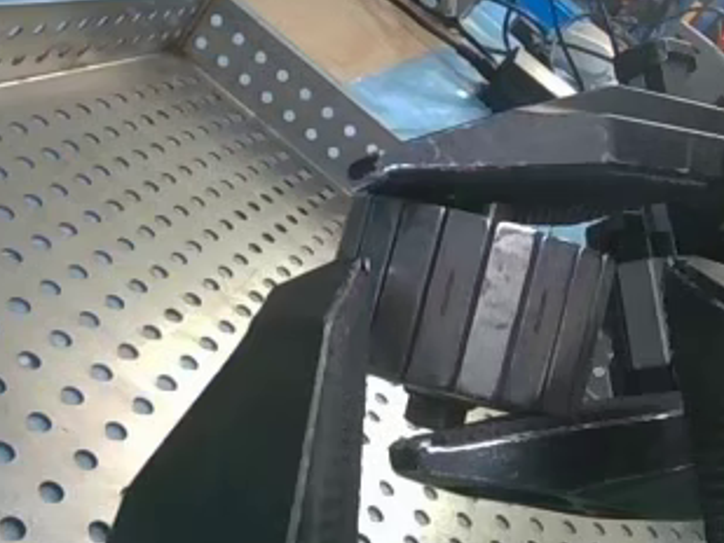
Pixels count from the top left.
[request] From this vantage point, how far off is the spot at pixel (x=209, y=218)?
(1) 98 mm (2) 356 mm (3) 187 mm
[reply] (2) 356 mm
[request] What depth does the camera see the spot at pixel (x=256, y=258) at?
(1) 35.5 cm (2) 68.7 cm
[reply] (1) 35.5 cm
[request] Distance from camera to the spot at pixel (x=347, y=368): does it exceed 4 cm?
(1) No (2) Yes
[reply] (2) Yes
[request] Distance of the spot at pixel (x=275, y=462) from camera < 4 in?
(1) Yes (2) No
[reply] (1) Yes
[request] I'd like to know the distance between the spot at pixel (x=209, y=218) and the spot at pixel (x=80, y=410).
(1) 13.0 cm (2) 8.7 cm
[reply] (1) 13.0 cm
